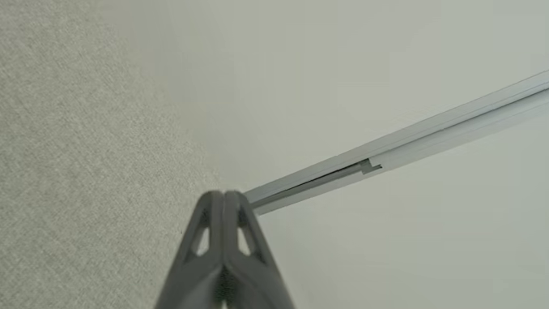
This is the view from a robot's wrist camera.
Of the pair the point at (338,85) and the point at (117,137), the one farther out is the point at (338,85).
The point at (207,9) sits 65 cm from the camera.
From the viewpoint of this photo, the point at (325,238) is 81 cm away.
